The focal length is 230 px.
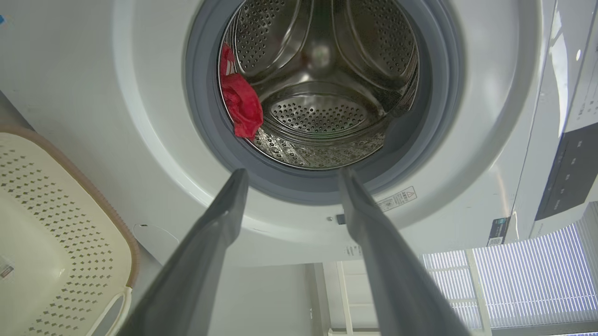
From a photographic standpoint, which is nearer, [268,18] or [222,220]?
[222,220]

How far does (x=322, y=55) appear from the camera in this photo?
614 millimetres

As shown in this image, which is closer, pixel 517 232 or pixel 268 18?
pixel 517 232

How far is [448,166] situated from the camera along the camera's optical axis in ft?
1.05

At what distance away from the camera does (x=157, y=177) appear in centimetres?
38.0

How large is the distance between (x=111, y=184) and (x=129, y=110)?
17.8 centimetres

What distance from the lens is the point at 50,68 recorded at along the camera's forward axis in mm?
293

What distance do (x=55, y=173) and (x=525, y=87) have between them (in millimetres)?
603

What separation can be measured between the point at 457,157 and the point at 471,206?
0.08 metres

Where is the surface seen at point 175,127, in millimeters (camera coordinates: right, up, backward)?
(-182, 52, -344)

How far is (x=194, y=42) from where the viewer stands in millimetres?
273

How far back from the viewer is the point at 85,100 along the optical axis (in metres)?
0.31

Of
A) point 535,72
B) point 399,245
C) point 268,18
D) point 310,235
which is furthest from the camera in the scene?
point 268,18

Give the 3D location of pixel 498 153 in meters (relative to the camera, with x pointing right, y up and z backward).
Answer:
(0.255, 0.011, -0.283)

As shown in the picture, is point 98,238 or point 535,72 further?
point 98,238

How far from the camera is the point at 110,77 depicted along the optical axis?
11.40 inches

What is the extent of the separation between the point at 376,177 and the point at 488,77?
0.18m

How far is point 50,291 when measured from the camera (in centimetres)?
35.6

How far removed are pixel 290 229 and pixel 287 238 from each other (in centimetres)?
1.7

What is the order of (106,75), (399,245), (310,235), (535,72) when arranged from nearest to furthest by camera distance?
(399,245) → (535,72) → (106,75) → (310,235)

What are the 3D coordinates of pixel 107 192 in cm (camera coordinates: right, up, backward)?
(-35.5, -5.7, -42.1)

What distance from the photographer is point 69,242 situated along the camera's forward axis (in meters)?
0.38

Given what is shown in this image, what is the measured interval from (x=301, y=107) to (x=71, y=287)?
0.64 m
